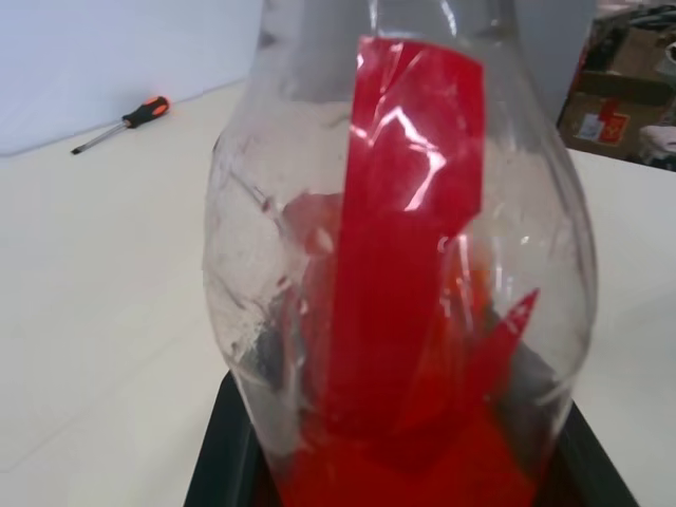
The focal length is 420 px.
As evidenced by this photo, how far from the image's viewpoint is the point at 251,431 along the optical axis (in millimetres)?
61

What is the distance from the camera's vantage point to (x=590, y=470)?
6.1 cm

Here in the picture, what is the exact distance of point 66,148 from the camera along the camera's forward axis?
1.837 ft

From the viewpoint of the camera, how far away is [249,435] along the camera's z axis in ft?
0.197

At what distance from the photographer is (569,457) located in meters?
0.062

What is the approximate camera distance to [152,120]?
641 millimetres

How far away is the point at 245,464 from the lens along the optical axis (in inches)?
2.34

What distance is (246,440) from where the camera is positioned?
0.197 feet

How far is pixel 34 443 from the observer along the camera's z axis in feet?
0.761
